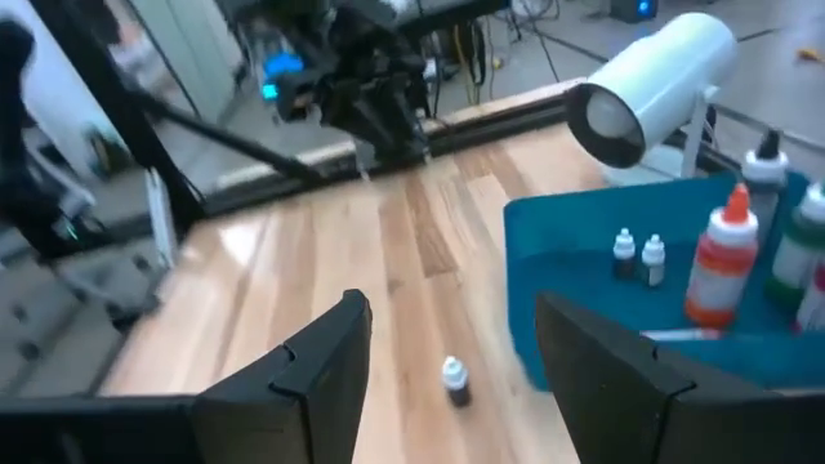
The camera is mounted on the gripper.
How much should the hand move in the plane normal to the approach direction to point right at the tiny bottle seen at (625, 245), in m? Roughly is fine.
0.18 to the right and 0.09 down
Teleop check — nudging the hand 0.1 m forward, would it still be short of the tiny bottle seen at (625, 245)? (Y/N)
Y.
